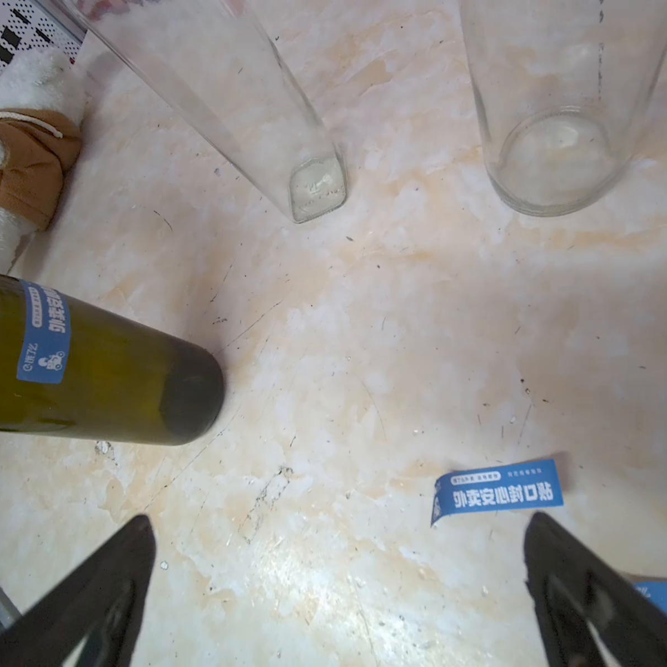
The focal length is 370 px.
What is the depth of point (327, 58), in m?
0.350
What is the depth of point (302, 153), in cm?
25.1
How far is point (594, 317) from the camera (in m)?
0.202
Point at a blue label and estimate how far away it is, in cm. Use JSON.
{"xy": [43, 335], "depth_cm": 19.0}
